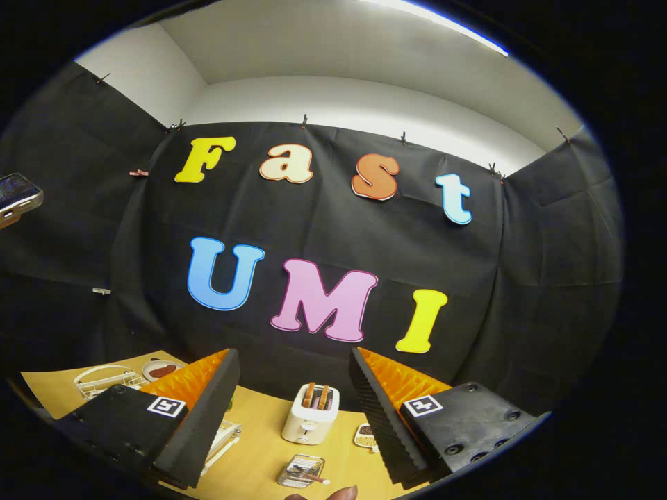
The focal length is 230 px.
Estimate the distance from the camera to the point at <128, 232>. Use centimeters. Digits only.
77.2
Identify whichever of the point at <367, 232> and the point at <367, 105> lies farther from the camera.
point at <367, 105>
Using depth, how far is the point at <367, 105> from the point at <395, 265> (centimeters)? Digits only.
105.2
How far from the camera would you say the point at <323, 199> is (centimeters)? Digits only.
86.2
